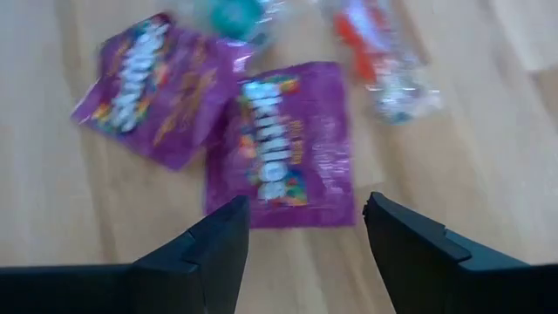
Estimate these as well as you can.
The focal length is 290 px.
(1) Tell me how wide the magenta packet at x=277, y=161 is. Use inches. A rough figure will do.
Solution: About 3 inches.
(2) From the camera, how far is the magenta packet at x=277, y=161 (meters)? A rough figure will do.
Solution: About 0.13 meters.
